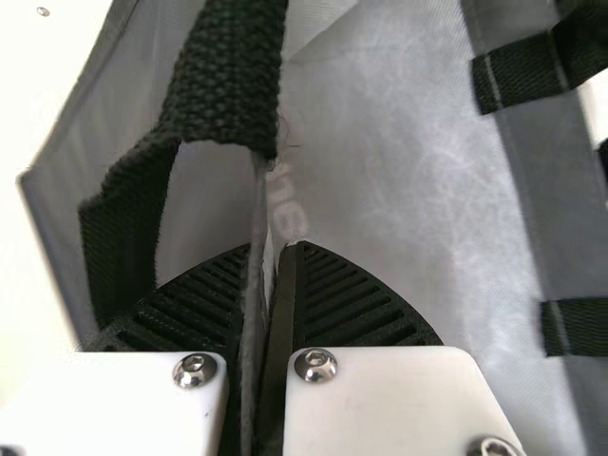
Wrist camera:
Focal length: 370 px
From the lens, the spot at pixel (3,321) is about 359 millimetres away.
